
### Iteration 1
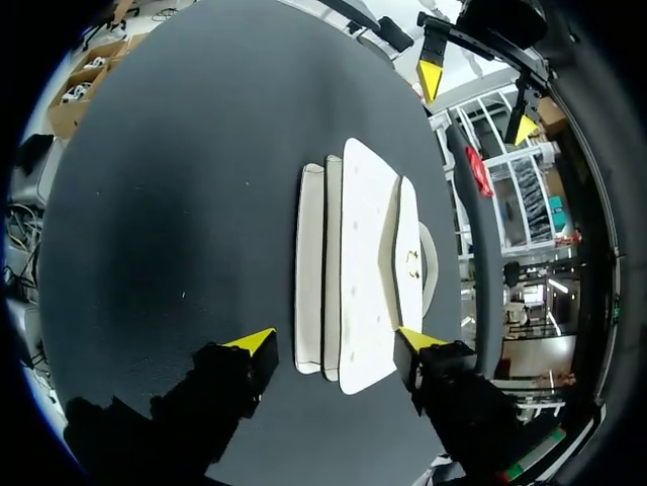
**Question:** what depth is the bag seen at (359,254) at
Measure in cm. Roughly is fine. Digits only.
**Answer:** 15

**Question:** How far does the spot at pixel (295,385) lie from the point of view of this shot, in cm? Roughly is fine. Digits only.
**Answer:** 16

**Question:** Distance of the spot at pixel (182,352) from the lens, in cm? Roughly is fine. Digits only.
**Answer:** 11


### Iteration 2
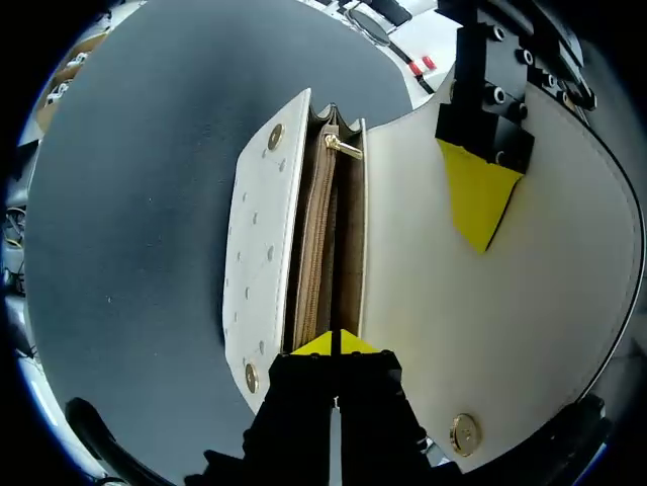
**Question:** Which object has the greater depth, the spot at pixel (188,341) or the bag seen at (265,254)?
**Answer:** spot at pixel (188,341)

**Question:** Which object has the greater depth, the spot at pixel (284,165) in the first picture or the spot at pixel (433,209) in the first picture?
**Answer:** spot at pixel (433,209) in the first picture


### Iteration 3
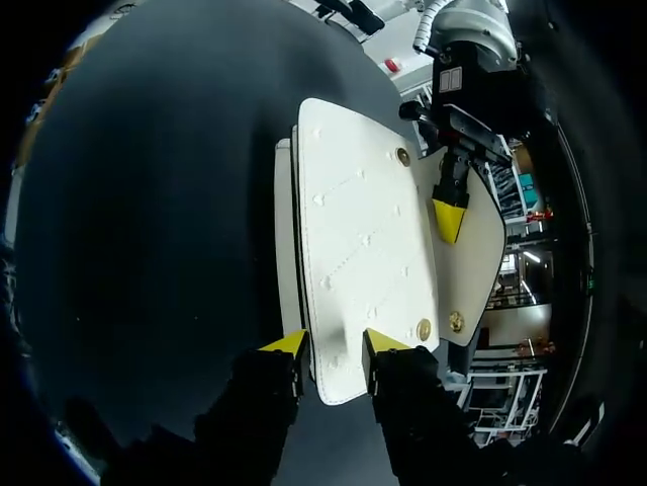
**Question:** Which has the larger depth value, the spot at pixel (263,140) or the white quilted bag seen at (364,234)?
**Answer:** spot at pixel (263,140)

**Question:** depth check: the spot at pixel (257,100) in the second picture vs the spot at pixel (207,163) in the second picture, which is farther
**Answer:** spot at pixel (257,100) in the second picture

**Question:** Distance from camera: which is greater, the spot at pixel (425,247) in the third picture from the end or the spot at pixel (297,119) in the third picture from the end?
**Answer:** spot at pixel (425,247) in the third picture from the end


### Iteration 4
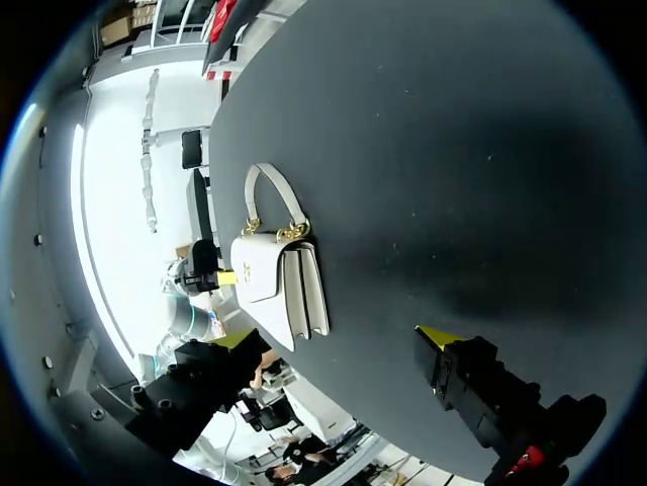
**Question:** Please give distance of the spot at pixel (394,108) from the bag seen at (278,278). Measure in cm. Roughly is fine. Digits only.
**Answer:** 19

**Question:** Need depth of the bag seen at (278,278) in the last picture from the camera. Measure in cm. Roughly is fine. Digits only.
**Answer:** 22

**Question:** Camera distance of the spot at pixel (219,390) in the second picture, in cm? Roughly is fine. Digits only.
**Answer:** 17

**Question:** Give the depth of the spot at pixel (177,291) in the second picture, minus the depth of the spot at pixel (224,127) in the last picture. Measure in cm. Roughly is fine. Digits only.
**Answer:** -28

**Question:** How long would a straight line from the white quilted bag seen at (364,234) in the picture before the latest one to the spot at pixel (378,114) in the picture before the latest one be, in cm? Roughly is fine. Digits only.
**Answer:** 34

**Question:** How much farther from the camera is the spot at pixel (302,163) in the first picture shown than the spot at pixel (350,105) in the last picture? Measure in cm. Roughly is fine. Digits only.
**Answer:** 5

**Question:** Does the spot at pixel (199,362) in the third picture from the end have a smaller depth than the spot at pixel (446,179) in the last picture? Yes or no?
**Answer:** no

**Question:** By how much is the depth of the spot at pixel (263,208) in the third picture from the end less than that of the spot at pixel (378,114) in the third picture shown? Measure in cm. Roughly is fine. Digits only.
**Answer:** 22

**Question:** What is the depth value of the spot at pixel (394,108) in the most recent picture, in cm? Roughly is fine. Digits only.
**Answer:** 13

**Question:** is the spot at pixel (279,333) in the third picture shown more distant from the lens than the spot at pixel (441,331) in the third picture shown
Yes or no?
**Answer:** no

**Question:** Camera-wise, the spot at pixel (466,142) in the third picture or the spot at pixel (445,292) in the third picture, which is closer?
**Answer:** spot at pixel (466,142) in the third picture

